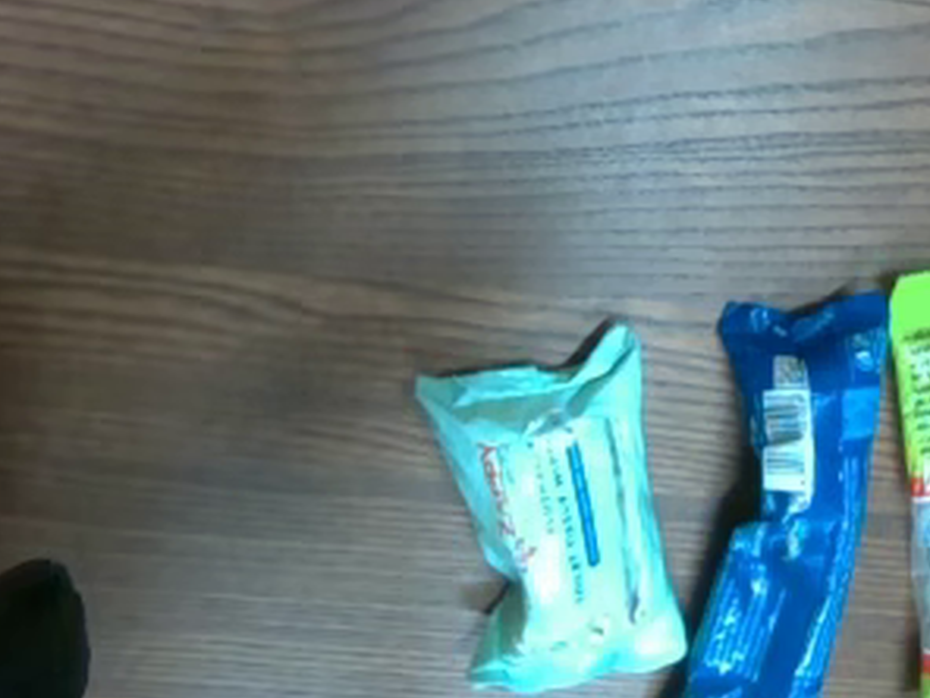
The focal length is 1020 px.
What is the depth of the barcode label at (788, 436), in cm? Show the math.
True size ≈ 3.6 cm
Endpoints: (788, 388), (788, 492)
Size in pixels = 492 - 388 = 104 px
Depth = focal length * true size / size in pixels = 1020 * 3.6 / 104 = 35.3 cm
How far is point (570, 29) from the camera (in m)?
0.360
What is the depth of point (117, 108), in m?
0.343
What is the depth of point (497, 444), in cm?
33.8
